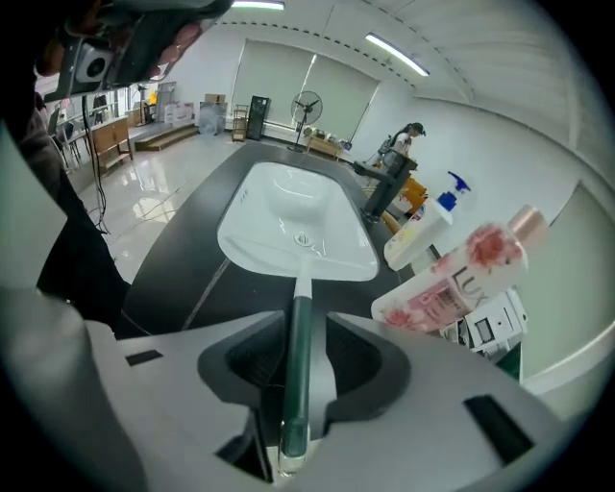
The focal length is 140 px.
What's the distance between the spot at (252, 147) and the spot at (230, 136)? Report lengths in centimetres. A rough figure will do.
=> 360
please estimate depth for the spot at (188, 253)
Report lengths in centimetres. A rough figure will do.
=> 16
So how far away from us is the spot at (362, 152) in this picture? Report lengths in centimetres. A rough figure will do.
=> 362
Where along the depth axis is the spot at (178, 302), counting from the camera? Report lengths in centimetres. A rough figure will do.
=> 12
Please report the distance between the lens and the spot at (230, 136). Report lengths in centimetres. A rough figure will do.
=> 279
